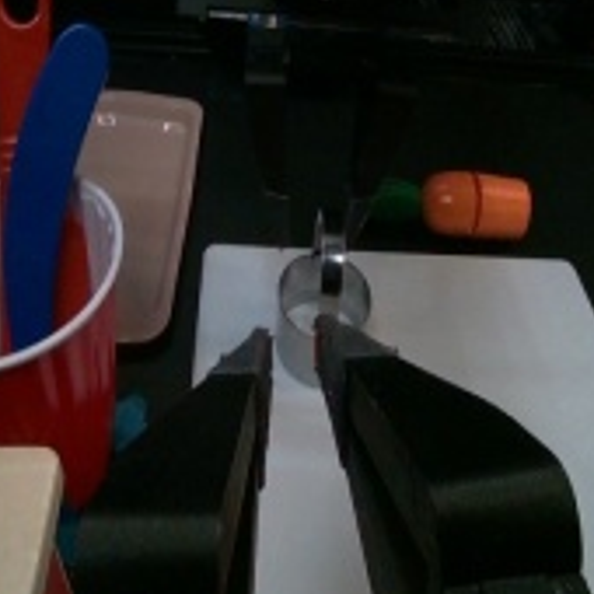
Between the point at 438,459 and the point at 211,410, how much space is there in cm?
4.0

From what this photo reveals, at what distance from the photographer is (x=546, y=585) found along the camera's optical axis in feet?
0.240

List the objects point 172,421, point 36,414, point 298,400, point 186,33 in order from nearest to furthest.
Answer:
point 172,421 < point 36,414 < point 298,400 < point 186,33

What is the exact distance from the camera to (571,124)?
50.9 centimetres

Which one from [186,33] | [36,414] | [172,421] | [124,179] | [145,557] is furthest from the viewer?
[186,33]

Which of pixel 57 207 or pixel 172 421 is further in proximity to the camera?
pixel 57 207

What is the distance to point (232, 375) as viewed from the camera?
113 mm

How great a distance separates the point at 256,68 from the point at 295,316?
0.401 feet

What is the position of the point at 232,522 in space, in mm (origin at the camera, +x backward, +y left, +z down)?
(-80, 9, 24)

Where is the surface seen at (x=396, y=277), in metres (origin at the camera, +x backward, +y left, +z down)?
(-0.376, -0.068, -0.010)

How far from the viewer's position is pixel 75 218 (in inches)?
9.19

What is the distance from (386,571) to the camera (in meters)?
0.109

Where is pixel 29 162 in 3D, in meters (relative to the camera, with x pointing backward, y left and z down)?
(-0.211, 0.106, -0.040)

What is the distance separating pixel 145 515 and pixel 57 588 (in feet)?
0.345

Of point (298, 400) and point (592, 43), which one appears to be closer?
point (298, 400)

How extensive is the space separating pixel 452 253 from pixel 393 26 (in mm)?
195

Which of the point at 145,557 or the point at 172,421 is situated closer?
the point at 145,557

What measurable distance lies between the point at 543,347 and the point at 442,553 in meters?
0.313

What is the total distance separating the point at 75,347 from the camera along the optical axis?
0.638 ft

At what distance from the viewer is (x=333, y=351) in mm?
127

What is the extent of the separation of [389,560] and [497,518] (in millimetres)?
41

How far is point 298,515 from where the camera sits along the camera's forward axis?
0.912ft

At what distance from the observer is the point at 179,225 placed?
37.7 centimetres
